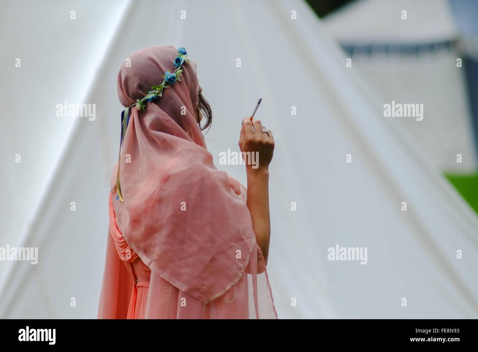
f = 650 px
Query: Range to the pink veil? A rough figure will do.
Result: About 1.8 metres from the camera.
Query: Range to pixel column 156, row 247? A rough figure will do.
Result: About 1.8 metres from the camera.
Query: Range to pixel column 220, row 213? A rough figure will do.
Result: About 1.8 metres from the camera.
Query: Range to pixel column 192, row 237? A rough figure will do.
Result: About 1.8 metres from the camera.
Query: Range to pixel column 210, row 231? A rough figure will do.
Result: About 1.8 metres from the camera.
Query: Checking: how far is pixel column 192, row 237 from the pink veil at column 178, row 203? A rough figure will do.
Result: It's about 0.1 metres.
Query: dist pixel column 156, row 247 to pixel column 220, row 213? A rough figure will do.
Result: I'd say 0.2 metres.
